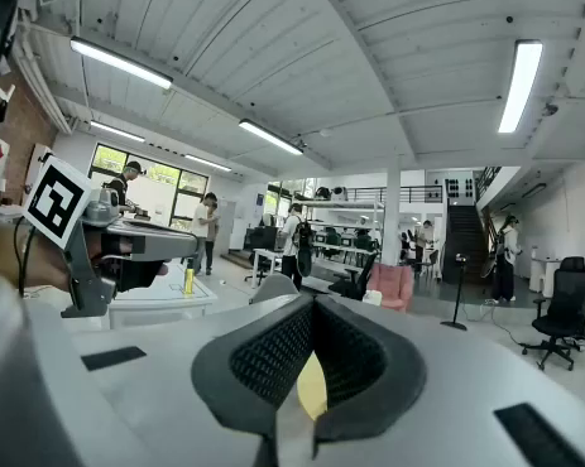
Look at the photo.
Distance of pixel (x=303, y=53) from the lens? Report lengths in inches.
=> Around 54.0 inches.
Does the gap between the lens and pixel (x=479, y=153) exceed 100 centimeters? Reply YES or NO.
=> YES.
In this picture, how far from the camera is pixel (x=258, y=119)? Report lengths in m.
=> Around 2.754 meters.
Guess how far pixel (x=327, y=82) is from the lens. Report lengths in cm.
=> Around 172.4 centimeters.
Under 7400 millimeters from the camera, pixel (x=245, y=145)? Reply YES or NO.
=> YES.
